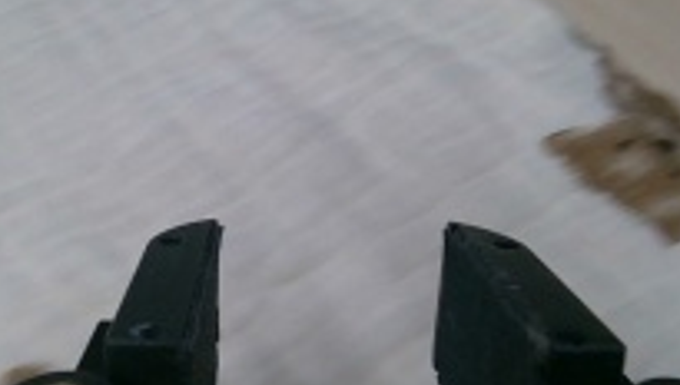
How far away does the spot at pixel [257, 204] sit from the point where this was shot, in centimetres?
17.5 cm
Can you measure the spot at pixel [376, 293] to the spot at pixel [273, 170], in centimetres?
4.2 cm
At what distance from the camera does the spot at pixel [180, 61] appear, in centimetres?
20.1 cm
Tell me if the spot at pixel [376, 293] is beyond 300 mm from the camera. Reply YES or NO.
NO
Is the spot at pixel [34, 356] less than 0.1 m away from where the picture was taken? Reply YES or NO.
NO
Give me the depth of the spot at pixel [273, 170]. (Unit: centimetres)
18.1 cm
